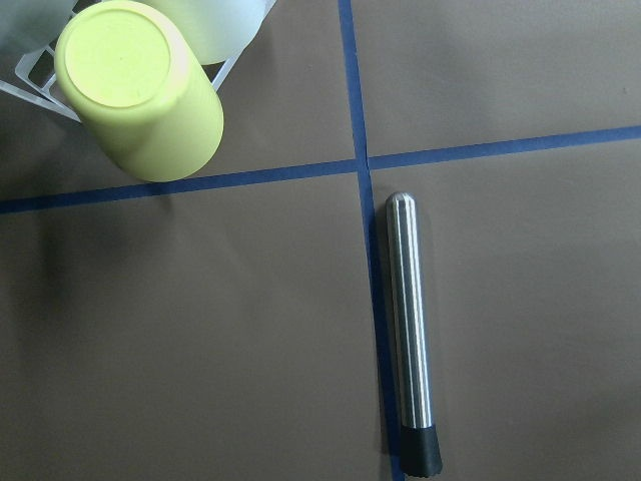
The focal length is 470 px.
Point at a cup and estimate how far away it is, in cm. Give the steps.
Location: (132, 79)
Opposite edges: (86, 126), (193, 55)
Span in pixels = √((193 − 86)² + (126 − 55)²) = 128 px
Real span ≈ 5.8 cm
Depth = focal length × real span ÷ span in pixels = 470 × 5.8 ÷ 128 = 21.3 cm
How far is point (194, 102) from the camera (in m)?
0.224
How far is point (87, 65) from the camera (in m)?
0.198
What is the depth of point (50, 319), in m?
0.359
